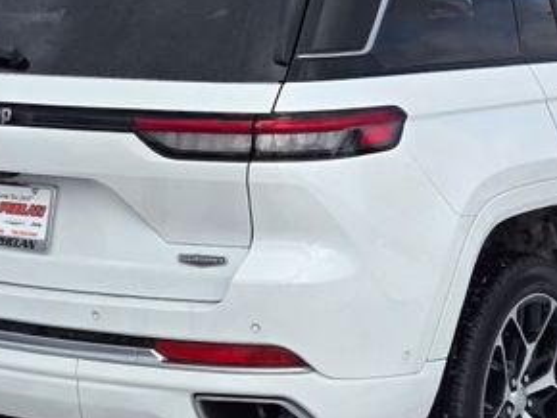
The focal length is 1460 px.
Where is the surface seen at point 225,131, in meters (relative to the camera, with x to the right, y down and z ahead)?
(-0.12, -0.17, 3.28)

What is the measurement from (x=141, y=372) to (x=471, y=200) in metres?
0.89

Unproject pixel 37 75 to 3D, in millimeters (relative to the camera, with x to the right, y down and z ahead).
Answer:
(-584, -324, 3570)

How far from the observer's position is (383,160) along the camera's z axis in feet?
11.0

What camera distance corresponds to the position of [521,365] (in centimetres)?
388

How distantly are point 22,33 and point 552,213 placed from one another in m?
1.50

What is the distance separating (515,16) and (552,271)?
72 cm

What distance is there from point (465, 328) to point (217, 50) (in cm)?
93

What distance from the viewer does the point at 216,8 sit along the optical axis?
347 cm

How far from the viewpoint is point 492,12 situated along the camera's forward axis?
3965 mm

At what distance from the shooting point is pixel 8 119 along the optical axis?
3.54 metres

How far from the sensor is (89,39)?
3.57 metres

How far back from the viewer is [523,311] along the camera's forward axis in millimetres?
3855

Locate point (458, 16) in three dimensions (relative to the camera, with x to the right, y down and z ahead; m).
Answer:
(0.47, -0.51, 3.83)

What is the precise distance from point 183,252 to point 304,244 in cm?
28

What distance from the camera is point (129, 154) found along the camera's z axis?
3357mm

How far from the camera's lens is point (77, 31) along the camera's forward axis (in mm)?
3595

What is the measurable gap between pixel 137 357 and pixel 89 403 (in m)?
0.17
